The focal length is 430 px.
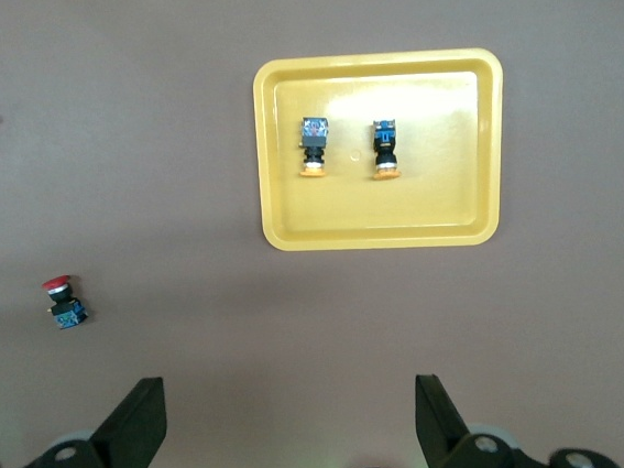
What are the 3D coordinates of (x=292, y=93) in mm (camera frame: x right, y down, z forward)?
(-28, -201, 605)

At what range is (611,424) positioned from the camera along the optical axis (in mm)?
656

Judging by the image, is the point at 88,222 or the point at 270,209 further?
the point at 88,222

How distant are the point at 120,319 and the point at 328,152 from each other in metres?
0.43

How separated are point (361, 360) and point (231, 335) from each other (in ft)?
0.69

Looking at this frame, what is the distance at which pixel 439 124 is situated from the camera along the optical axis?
0.60 meters

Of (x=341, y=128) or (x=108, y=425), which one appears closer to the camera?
(x=108, y=425)

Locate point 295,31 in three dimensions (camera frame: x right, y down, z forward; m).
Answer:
(-0.023, -0.282, 0.587)

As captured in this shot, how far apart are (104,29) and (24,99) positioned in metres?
0.16

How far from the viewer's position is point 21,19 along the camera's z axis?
0.62 meters

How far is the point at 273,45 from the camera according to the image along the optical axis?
593 millimetres

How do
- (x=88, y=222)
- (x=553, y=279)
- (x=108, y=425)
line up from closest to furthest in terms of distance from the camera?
(x=108, y=425), (x=553, y=279), (x=88, y=222)

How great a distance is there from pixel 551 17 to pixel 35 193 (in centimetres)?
79.2

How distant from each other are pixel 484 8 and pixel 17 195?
743 mm

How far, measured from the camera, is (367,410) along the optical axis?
68.7 centimetres

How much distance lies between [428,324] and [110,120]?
0.57m

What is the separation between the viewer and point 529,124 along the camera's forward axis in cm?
58.3

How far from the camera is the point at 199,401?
71.0 centimetres

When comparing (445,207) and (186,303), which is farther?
(186,303)

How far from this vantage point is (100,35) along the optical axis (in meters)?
0.61

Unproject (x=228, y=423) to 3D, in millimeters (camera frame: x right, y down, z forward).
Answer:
(-139, 316, 714)

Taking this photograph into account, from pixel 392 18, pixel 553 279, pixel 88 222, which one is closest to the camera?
pixel 392 18

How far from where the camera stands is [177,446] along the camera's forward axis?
73.1 centimetres
